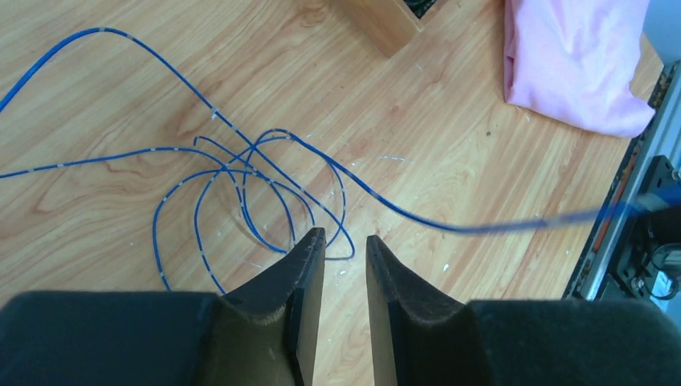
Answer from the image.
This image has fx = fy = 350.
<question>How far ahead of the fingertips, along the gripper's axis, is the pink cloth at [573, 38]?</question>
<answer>28.8 centimeters</answer>
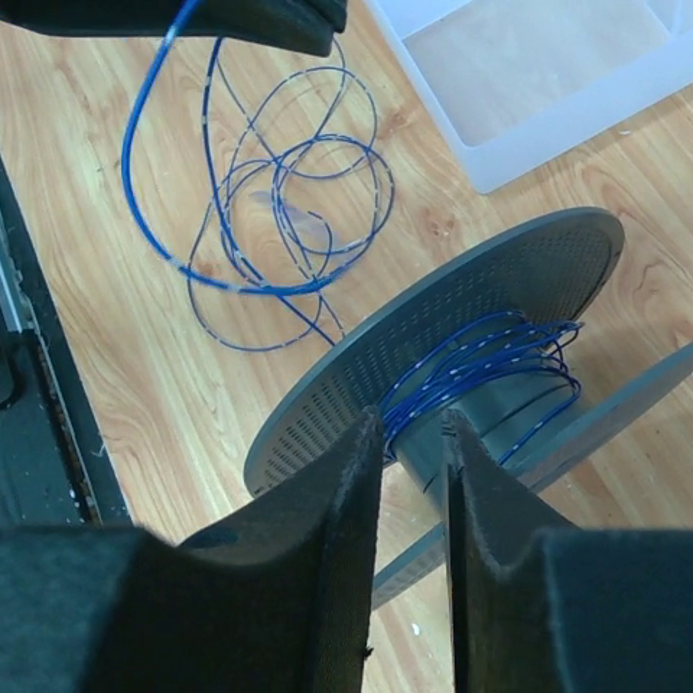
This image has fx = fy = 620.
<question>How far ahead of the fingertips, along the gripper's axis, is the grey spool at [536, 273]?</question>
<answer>9.0 centimeters</answer>
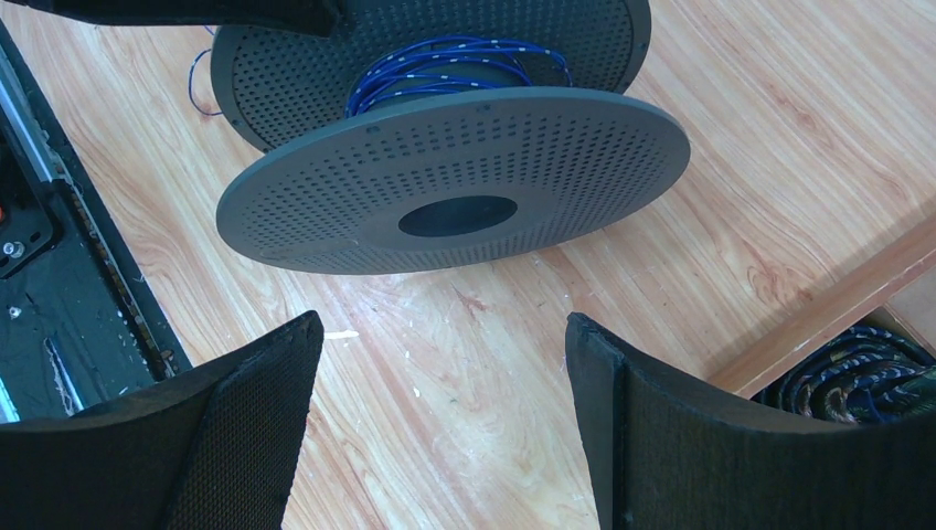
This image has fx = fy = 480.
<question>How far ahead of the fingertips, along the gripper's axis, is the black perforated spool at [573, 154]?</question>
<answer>4.7 centimeters</answer>
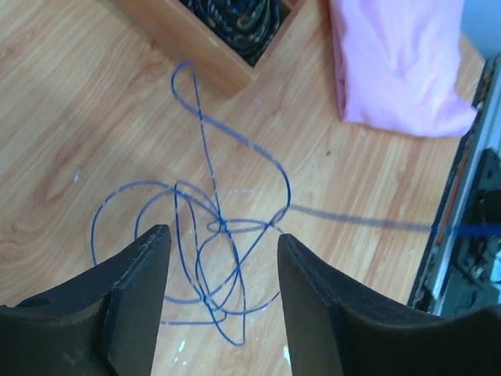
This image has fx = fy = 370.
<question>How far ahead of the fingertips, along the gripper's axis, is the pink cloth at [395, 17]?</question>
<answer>35.7 centimeters</answer>
